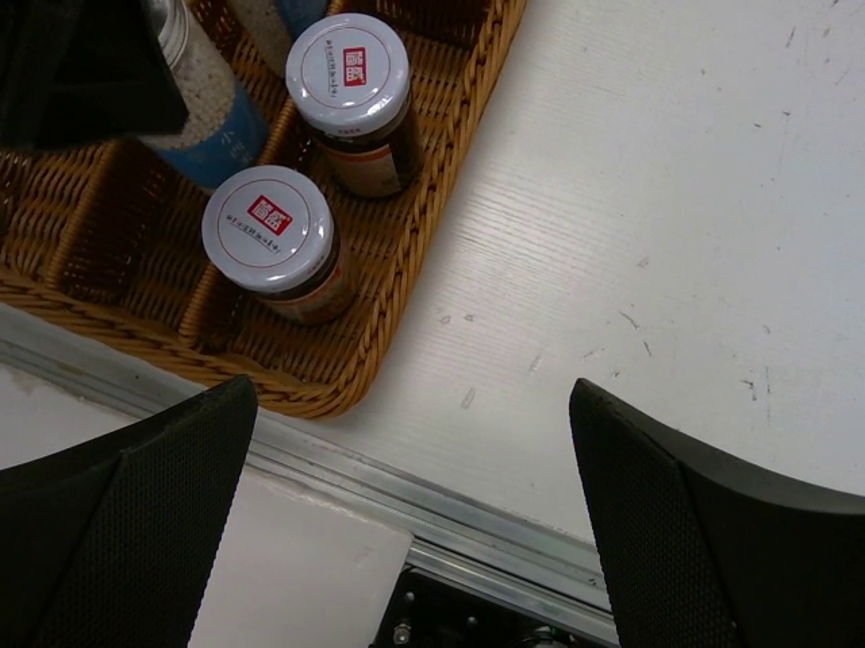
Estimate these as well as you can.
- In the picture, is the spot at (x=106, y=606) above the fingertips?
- No.
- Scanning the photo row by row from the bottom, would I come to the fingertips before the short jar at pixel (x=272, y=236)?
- Yes.
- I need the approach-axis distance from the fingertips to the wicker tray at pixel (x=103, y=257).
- ~0.157 m.
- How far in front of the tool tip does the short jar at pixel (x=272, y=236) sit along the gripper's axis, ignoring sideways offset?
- ~0.110 m.
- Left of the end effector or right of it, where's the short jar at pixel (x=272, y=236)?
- Left.
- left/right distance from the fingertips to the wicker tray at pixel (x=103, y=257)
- Left by 0.198 m.
